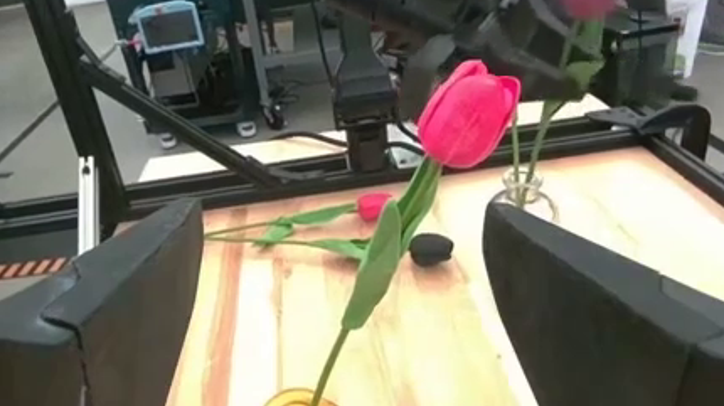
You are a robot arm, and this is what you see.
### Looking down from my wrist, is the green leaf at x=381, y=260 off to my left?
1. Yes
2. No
2.

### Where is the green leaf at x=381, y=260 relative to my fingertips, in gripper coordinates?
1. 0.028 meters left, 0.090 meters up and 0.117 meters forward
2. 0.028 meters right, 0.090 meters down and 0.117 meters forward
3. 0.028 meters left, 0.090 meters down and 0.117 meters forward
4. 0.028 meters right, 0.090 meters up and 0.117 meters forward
2.

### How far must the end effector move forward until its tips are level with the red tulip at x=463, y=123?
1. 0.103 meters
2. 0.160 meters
1.

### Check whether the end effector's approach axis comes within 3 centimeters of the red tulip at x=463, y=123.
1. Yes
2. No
2.

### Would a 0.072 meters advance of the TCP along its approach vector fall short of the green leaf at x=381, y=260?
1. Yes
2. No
1.

